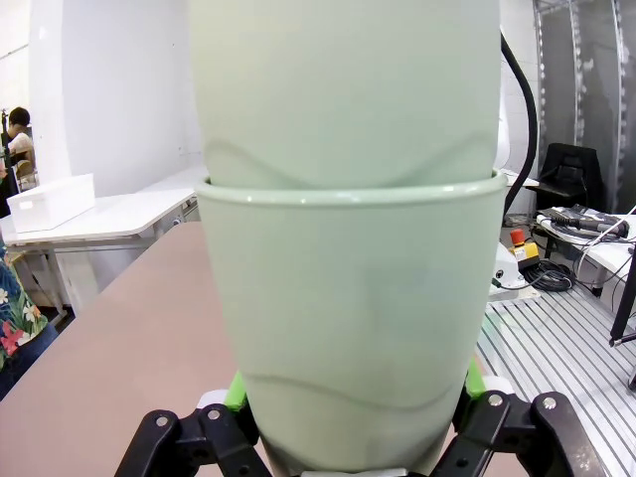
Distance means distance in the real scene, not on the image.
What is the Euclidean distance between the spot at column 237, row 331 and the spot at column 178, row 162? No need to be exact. 3421mm.
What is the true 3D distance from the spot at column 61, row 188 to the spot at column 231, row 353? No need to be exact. 1163mm.
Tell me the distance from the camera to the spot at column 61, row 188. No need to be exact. 1116mm.
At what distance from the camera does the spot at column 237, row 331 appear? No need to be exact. 85mm.
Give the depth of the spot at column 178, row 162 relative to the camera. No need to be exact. 3145mm.
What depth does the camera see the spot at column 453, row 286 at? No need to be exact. 71mm.
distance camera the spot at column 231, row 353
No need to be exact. 436mm.
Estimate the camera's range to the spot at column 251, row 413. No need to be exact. 102mm.
